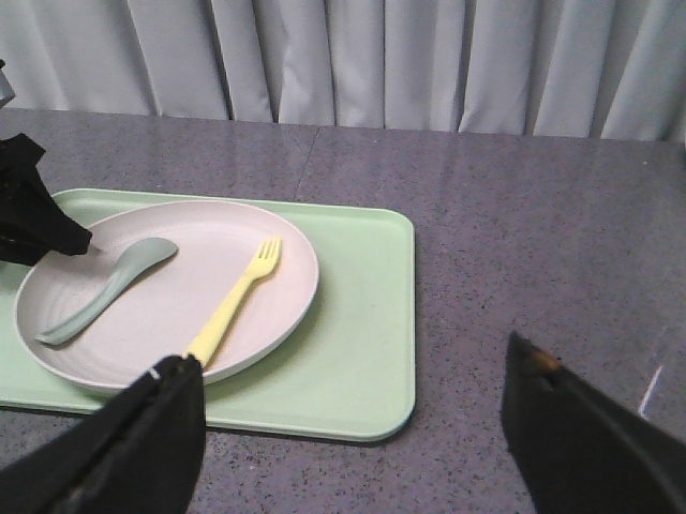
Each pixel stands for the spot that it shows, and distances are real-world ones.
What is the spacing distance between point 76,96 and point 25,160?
42.6 centimetres

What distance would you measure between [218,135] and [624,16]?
1.721 ft

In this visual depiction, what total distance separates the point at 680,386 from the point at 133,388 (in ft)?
1.30

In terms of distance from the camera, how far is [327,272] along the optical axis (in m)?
0.47

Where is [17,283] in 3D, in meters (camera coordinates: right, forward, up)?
(-0.275, 0.455, -0.033)

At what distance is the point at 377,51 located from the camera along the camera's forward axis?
0.69m

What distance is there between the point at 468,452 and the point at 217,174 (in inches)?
16.98

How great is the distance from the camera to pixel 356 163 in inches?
25.74

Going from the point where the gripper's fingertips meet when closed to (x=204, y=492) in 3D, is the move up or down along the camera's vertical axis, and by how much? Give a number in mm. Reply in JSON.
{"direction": "down", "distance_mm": 111}

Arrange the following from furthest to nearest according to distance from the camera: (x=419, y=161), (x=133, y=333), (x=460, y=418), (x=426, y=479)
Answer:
1. (x=419, y=161)
2. (x=133, y=333)
3. (x=460, y=418)
4. (x=426, y=479)

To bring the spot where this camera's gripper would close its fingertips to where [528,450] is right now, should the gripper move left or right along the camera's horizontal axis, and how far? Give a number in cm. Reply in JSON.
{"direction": "right", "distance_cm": 3.3}

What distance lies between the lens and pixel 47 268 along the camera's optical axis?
0.43 meters

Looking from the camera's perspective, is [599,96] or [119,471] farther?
[599,96]

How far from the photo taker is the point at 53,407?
343 millimetres

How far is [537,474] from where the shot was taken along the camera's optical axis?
0.10 meters

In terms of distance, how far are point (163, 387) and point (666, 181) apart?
67.2cm

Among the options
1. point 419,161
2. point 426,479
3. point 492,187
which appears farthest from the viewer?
point 419,161

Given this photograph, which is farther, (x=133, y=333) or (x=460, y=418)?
(x=133, y=333)

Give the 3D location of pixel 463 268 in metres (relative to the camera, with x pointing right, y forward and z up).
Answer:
(0.113, 0.480, -0.021)

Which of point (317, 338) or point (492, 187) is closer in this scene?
point (317, 338)

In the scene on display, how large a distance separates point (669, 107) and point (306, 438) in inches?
25.10

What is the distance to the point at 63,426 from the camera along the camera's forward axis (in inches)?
13.45

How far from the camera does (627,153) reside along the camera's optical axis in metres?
0.68

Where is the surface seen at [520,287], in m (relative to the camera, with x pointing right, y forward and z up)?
(0.157, 0.459, -0.037)

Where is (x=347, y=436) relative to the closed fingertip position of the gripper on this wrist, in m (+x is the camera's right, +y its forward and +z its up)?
(0.002, 0.212, -0.087)

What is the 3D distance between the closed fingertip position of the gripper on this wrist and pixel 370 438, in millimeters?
230

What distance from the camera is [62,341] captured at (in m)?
0.39
